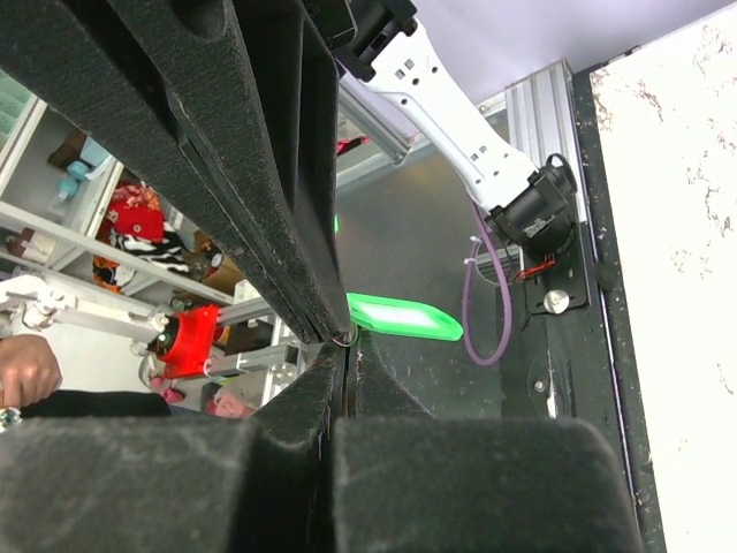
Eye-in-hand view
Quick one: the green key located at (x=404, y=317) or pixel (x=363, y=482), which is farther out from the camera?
the green key located at (x=404, y=317)
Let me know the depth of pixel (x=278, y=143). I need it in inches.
4.0 in or so.
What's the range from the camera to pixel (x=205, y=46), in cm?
Its depth is about 7.4 cm.
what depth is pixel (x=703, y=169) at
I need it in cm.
Around 48.7 cm.
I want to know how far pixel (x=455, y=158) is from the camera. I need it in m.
Somewhere near 0.421 m.
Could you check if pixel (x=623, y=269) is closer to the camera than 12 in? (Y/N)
N
